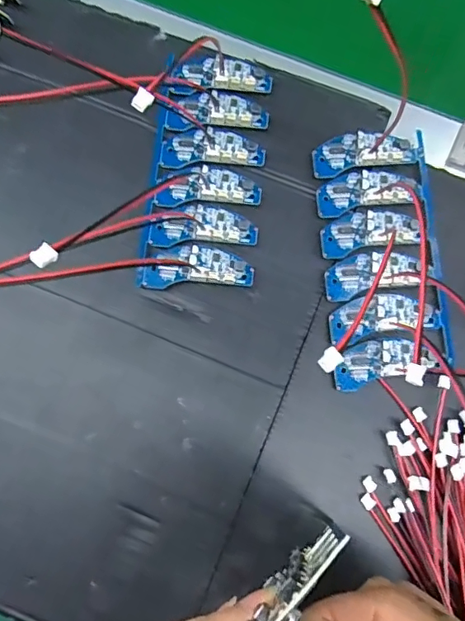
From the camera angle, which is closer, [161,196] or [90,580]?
[90,580]

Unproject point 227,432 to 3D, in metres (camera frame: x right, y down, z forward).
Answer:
(-0.003, 0.070, 0.283)

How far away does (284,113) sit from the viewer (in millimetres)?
323

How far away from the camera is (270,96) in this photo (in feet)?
1.068

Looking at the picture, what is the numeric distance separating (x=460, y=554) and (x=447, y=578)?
0.014 metres

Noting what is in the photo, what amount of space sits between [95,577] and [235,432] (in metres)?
0.108

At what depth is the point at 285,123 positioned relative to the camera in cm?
32.1

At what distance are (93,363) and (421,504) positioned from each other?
0.655 ft

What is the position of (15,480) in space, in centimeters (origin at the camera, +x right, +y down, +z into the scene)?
(-12.2, 9.5, 27.6)

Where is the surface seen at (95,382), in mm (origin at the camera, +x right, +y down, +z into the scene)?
(-80, 42, 288)

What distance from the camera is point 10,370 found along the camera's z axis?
29.4 centimetres

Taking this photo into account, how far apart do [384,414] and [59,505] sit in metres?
0.190

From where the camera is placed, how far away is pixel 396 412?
0.285 metres

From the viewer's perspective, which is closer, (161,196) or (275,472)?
(275,472)

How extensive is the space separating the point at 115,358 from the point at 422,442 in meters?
0.182

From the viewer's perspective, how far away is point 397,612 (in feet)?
0.582

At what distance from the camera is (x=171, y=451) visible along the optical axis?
27.9cm

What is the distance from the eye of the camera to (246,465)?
27.8 cm

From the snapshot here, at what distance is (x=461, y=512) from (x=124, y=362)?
202 mm

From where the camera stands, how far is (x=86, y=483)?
275mm
